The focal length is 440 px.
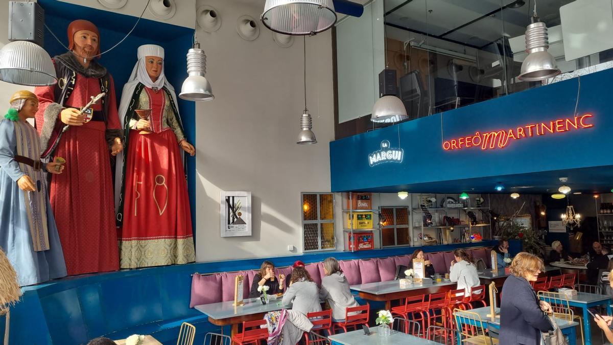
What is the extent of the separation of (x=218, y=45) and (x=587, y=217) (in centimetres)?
1266

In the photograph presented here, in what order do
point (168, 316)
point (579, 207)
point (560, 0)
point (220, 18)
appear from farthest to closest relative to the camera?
point (579, 207), point (220, 18), point (168, 316), point (560, 0)

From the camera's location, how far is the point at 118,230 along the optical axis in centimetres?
655

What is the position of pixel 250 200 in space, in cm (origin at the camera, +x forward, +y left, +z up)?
(775, 100, -50)

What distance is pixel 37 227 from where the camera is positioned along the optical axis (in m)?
4.93

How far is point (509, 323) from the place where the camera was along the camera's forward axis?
12.7ft

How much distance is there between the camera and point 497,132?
228 inches

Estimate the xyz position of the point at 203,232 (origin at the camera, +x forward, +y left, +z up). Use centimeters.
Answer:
(729, 171, -99)

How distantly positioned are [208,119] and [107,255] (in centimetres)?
268

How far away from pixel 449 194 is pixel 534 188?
190 cm

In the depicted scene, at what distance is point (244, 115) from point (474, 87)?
387 centimetres

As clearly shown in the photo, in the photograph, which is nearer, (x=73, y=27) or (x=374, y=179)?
(x=73, y=27)

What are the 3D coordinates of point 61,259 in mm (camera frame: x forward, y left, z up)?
(5293, 2954, -1053)

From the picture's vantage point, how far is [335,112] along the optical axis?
29.8 feet

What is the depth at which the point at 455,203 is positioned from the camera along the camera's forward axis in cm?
1093

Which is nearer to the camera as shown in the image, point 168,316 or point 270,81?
point 168,316

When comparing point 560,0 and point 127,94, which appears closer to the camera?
point 560,0

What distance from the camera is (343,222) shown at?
29.4ft

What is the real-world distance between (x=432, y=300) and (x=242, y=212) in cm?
375

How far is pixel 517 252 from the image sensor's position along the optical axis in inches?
462

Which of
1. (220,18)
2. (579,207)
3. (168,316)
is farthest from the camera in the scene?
(579,207)

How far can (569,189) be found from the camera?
29.0ft

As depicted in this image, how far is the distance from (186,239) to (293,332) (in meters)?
2.66
